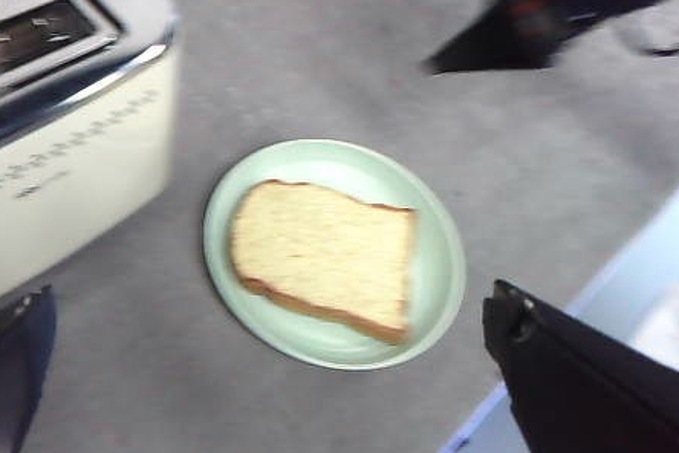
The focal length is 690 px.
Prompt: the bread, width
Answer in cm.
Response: 14.3cm.

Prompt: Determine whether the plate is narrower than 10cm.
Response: No.

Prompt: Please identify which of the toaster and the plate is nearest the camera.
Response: The toaster.

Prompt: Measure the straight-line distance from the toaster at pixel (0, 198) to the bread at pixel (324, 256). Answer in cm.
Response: 24.9cm.

